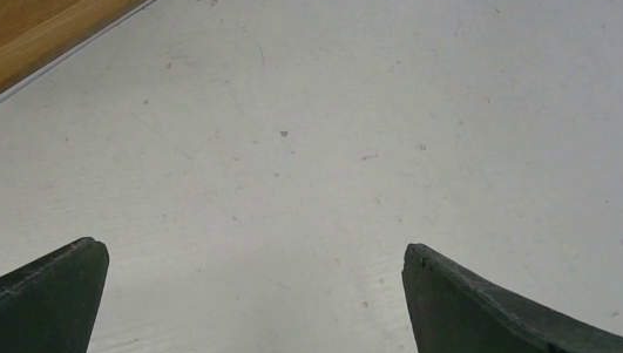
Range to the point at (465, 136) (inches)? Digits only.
14

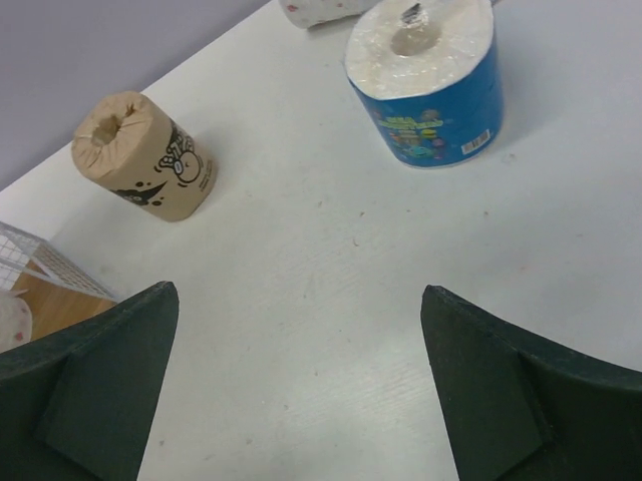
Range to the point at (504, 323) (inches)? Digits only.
4

